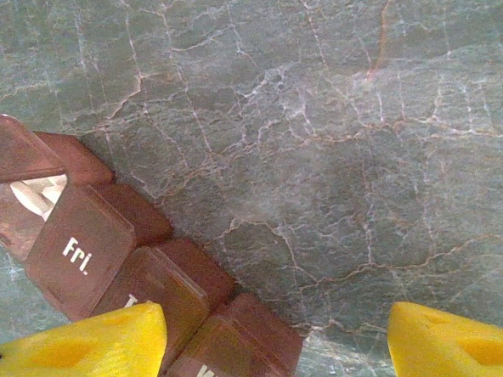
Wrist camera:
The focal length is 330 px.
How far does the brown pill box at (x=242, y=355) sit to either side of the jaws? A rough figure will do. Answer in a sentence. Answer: The left/right gap between the gripper fingers and the brown pill box at (x=242, y=355) measures 9 mm left.
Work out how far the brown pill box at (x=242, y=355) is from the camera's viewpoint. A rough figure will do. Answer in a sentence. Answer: The brown pill box at (x=242, y=355) lies at roughly 88 mm from the camera.
